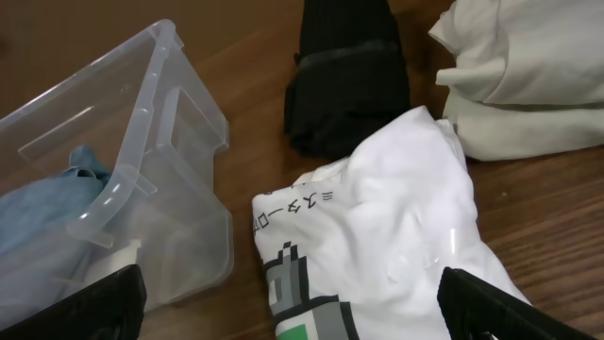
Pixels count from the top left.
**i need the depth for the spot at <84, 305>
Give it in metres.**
0.068 m

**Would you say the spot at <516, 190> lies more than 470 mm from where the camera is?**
No

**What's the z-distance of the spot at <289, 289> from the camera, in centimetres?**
20.0 cm

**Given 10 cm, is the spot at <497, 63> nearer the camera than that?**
No

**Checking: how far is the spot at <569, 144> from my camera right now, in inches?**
8.1 in

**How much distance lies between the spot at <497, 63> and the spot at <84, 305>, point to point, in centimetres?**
24.7 cm

